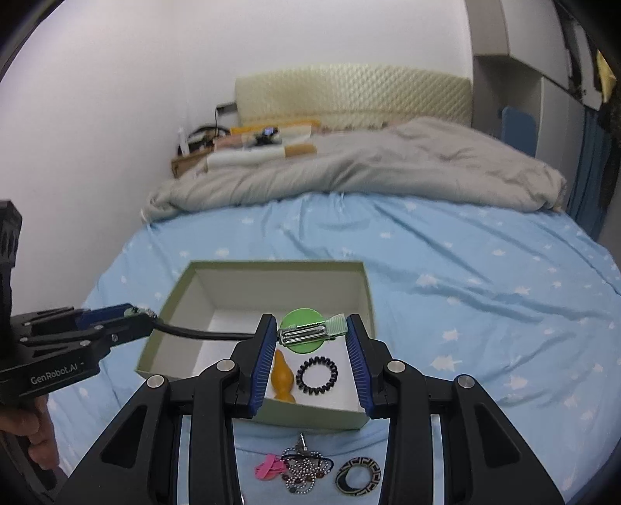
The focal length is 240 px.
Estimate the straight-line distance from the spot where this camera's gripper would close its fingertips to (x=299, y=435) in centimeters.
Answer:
19.5

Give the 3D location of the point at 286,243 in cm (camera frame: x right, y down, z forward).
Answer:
(-4.7, -3.5, 51.5)

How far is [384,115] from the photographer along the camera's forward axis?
55.27 inches

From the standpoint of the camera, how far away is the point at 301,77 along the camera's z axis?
1.30m

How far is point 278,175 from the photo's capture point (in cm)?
66.5

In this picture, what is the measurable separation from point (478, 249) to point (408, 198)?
256mm

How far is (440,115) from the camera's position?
4.313 ft

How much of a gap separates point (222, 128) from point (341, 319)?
1.93 metres

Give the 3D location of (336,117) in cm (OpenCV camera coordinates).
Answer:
(19.5, -100.0, 146.3)

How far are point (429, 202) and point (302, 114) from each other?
1282 millimetres

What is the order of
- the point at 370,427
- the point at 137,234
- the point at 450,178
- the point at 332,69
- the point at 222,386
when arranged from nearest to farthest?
the point at 222,386, the point at 370,427, the point at 450,178, the point at 137,234, the point at 332,69

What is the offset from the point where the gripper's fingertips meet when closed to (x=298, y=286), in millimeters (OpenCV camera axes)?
(-15, -1, 196)

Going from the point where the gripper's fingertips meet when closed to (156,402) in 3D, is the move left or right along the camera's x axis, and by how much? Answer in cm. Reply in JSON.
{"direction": "left", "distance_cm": 4.9}

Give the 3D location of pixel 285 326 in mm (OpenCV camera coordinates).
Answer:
(-12, 35, 120)

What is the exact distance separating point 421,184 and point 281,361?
1.909 feet

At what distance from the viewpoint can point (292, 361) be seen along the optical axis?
0.31 meters

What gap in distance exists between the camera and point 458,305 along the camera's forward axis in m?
0.34

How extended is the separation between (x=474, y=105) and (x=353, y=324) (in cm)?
206.5

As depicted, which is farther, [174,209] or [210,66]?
[210,66]

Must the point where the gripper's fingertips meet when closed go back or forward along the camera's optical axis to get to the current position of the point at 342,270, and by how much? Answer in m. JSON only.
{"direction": "forward", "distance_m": 0.170}

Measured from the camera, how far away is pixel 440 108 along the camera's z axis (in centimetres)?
128.4

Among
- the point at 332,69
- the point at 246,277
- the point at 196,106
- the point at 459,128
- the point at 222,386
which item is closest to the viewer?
the point at 222,386

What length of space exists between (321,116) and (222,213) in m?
1.23

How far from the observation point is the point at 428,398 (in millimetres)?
60

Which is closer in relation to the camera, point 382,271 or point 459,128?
point 382,271

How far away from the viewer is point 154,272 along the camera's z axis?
0.48 meters

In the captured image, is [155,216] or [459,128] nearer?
[155,216]
